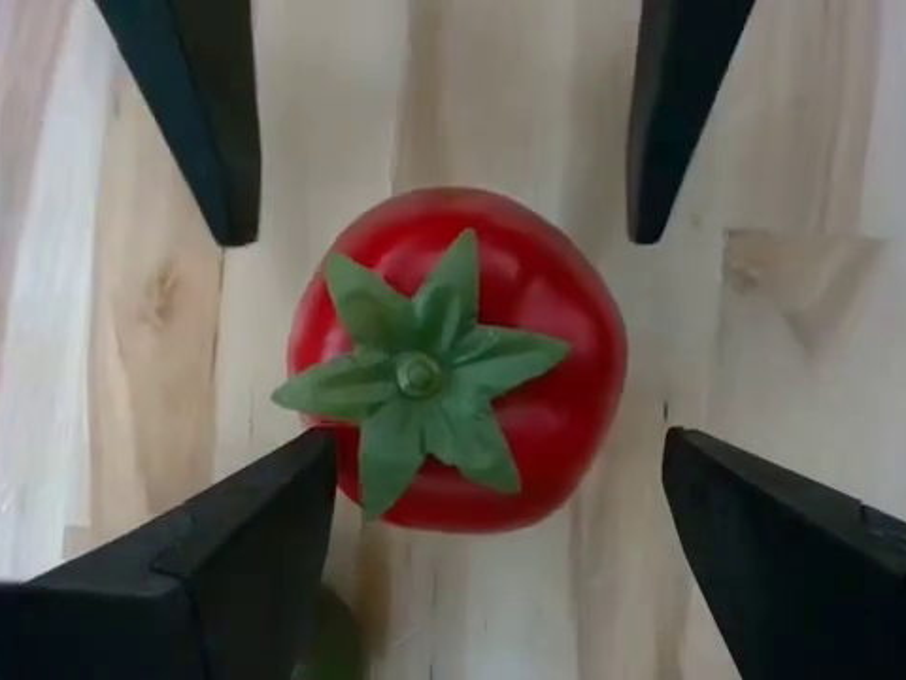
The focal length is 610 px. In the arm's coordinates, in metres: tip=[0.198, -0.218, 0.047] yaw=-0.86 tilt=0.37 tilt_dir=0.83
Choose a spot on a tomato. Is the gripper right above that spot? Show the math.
Tomato: at (450, 359)
Going straight down, the gripper lands at: (503, 452)
Gap right in the image ~ -0.010 m
Gap up in the image ~ 0.016 m
Image right, in the arm's axes = (cos(yaw), sin(yaw)) = (cos(-0.86), sin(-0.86)) = (0.652, -0.758)
Image up, in the arm's axes = (-sin(yaw), cos(yaw)) = (0.758, 0.652)
Move = gap right * image right + gap up * image up = -0.010 * (0.652, -0.758) + 0.016 * (0.758, 0.652) = (0.006, 0.018) m
New position = tip + move = (0.198, -0.218) + (0.006, 0.018) = (0.204, -0.200) m
Distance to move = sqrt(0.006**2 + 0.018**2) = 0.019 m
Lined up (within 0.02 m)? 0.019 < 0.02, so yes
